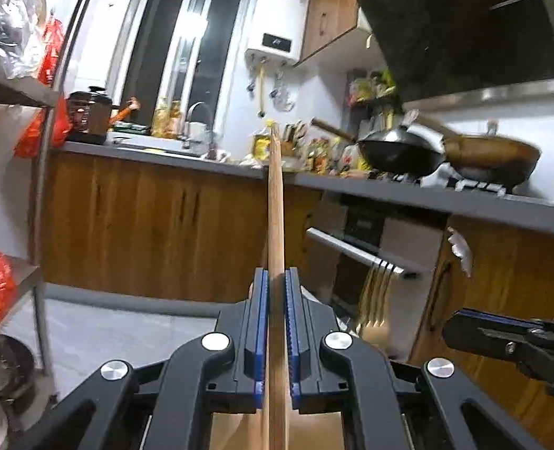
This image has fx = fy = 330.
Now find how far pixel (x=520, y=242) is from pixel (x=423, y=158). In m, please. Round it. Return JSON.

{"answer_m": 0.7}

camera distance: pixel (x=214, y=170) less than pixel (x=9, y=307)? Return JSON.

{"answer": false}

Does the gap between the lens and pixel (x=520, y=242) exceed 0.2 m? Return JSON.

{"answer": true}

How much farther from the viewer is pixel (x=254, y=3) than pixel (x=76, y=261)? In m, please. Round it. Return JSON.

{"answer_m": 0.5}

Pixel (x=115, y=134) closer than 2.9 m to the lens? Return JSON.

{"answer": true}

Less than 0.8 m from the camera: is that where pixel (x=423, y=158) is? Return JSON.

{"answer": false}

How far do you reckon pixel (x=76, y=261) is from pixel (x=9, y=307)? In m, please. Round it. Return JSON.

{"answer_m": 1.0}

